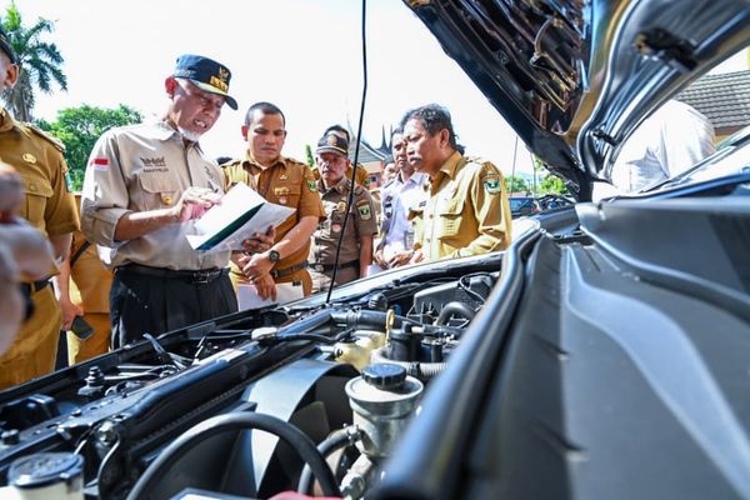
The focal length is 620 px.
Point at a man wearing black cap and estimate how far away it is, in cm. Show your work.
Position in the image: (161, 210)
Edge pixels: (149, 330), (179, 58)
Span in pixels = sqrt((179 - 149)^2 + (330 - 58)^2) = 274 px
Physical span ≈ 94.5 cm
Depth = focal length * physical span / span in pixels = 620 * 94.5 / 274 = 213.8 cm
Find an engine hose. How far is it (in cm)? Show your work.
Position in the image: (410, 365)
Edge pixels: (370, 355), (439, 373)
Span in pixels = sqrt((439 - 370)^2 + (373 - 355)^2) = 71 px
Physical span ≈ 14.6 cm
Depth = focal length * physical span / span in pixels = 620 * 14.6 / 71 = 127.5 cm
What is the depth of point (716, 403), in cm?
75.9
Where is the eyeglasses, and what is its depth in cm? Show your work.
Position in the image: (201, 95)
Edge pixels: (178, 80), (223, 105)
Span in pixels = sqrt((223 - 178)^2 + (105 - 80)^2) = 51 px
Physical span ≈ 18.4 cm
Depth = focal length * physical span / span in pixels = 620 * 18.4 / 51 = 223.7 cm
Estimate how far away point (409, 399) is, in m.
1.080
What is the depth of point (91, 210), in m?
2.063
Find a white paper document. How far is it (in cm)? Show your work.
Position in the image: (236, 220)
Edge pixels: (188, 240), (288, 206)
Span in pixels = sqrt((288 - 188)^2 + (240 - 206)^2) = 106 px
Physical span ≈ 31.5 cm
Depth = focal length * physical span / span in pixels = 620 * 31.5 / 106 = 184.2 cm
